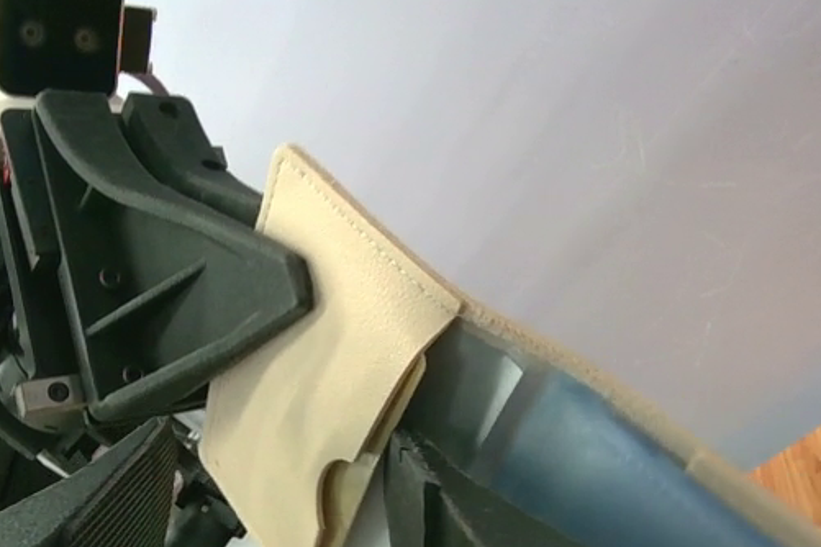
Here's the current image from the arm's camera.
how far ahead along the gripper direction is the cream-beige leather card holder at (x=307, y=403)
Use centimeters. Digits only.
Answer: 0.6
